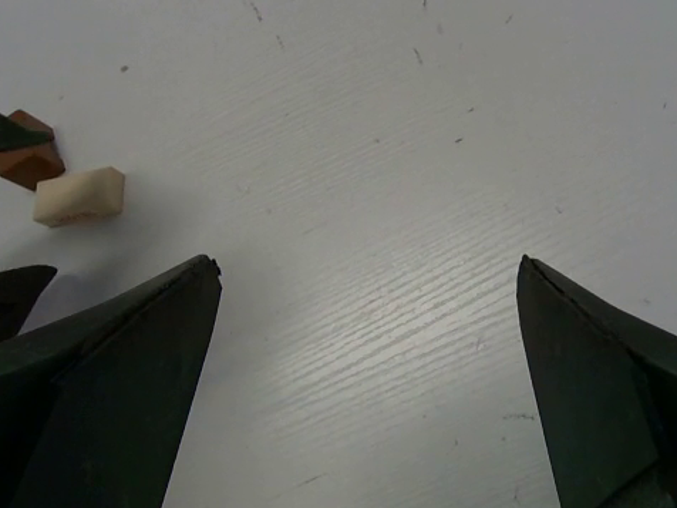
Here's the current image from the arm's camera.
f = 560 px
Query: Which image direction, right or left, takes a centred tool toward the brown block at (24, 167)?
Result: Left.
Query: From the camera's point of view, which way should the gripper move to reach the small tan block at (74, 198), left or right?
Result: Left.
